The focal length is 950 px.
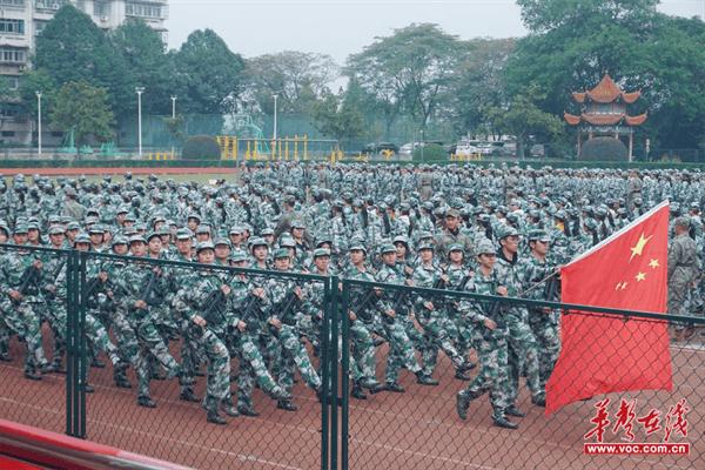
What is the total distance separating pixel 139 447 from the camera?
7.12 meters

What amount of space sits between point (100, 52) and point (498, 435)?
195 ft

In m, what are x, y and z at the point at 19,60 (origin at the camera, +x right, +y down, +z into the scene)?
(-24.66, -12.92, 70.12)

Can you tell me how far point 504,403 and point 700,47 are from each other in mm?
48288

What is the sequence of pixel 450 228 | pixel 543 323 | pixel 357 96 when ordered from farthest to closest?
pixel 357 96, pixel 450 228, pixel 543 323

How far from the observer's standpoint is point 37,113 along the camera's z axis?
5978cm

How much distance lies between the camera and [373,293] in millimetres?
6445

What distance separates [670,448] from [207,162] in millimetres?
46158

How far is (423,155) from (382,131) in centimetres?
2597

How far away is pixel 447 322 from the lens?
9281 mm

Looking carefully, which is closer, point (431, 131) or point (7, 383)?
point (7, 383)

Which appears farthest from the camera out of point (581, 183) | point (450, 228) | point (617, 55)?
point (617, 55)

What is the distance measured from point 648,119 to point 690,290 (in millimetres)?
40583

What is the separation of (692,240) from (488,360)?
6.40 meters

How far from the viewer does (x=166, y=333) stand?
8719 mm

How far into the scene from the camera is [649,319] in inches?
171

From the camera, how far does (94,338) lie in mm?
8672

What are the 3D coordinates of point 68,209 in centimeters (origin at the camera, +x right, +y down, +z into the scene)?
(-527, -47, 1758)

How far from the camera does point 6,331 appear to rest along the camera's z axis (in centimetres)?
995

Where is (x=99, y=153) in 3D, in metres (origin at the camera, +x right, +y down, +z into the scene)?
(-15.11, -4.87, 56.53)

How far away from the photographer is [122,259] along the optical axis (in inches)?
240

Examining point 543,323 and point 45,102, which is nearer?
point 543,323

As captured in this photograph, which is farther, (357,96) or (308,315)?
(357,96)
